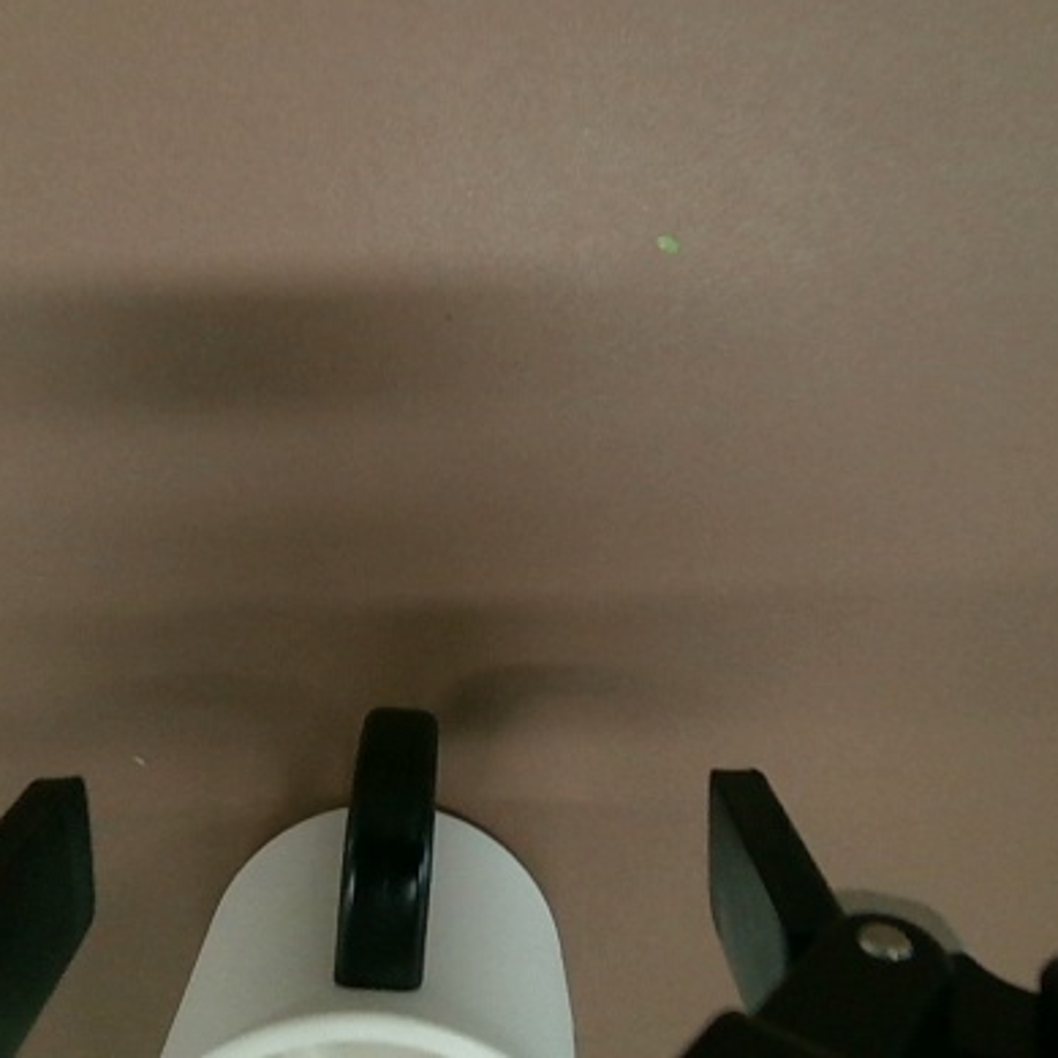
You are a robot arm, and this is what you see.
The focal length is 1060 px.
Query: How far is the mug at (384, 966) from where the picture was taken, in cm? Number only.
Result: 18.8
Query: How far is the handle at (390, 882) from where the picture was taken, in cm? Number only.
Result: 19.4
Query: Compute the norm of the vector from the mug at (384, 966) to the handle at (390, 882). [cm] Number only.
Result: 1.4
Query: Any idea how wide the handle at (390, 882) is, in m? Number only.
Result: 0.016
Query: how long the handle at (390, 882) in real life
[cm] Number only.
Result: 5.4
